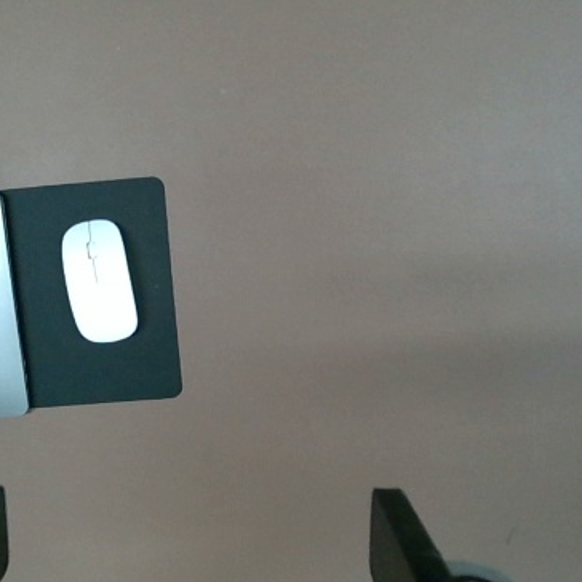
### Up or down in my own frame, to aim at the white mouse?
Up.

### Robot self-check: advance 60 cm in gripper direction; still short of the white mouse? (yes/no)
No.

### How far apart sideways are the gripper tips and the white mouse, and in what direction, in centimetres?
Left by 10.7 cm.

